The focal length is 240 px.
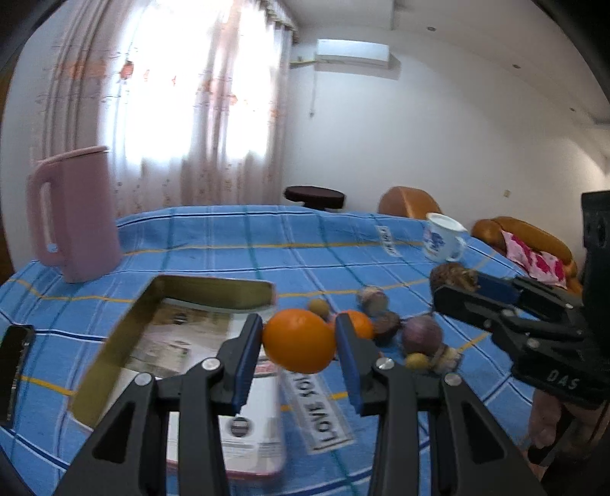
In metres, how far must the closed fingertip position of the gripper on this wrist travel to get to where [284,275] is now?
0.233

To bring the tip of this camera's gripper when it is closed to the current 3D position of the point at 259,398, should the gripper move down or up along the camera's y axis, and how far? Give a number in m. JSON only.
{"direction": "down", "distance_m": 0.080}

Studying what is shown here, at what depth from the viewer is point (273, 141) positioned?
2.180 m

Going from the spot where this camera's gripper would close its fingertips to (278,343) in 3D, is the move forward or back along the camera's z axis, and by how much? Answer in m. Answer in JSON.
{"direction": "back", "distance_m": 0.023}

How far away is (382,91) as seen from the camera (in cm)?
194.6

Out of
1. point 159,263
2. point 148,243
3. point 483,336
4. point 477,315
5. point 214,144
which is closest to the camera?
point 477,315

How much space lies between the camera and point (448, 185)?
2.163 metres

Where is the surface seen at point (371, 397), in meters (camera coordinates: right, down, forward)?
(0.025, 0.046, 0.066)

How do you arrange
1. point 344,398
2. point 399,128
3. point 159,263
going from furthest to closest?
point 399,128 → point 159,263 → point 344,398

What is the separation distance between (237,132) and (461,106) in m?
2.470

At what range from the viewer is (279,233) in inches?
18.21

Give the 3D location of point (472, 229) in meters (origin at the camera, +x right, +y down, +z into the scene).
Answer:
(2.098, -0.378, 2.210)

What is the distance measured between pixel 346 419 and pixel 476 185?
298.2 cm

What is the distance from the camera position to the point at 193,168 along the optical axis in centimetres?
125.6

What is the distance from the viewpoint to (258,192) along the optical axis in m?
2.152

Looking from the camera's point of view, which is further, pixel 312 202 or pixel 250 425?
pixel 312 202

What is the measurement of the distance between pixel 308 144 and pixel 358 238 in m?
2.301

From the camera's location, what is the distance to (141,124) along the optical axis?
2.591ft

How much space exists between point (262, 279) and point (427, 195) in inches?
60.81

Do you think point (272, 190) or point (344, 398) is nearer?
point (344, 398)

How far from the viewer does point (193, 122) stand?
3.680 ft

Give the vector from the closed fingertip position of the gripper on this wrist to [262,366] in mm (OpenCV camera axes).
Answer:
(-33, 63, 69)

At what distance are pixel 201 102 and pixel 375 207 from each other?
6.784ft

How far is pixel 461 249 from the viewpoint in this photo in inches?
17.09

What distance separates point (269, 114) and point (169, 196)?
1.438 meters

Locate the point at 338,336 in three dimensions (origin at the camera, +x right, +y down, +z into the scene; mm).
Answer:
(19, 36, 107)

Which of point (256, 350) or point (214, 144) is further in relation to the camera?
point (214, 144)
